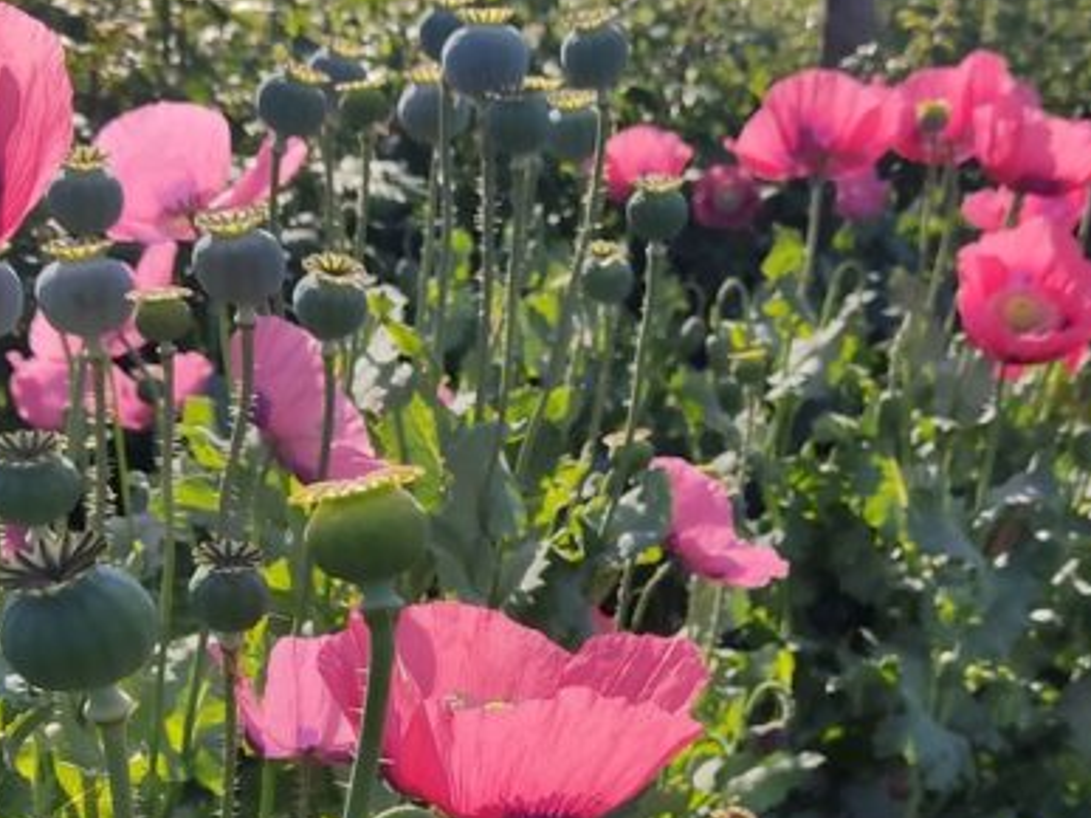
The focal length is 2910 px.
distance camera the pale pink poppy flower at pixel (522,717)
Roughly 79.1 centimeters from the viewpoint.
the surface at (458,633) vs the surface at (43,571), which is further away
The more distant is the surface at (458,633).
How much distance separates the camera from the surface at (553,729)?
79.4 centimeters from the camera.
Please report the distance between the lens and the green seed pod at pixel (74,616).
Maybe 70.5 centimeters.
Guess how far the surface at (424,746) is from the lens.
Depth: 80.0 centimeters.
Find the distance between the green seed pod at pixel (74,616) and the pale pink poppy flower at pixel (522,717).
Best guess: 14.1 centimeters.
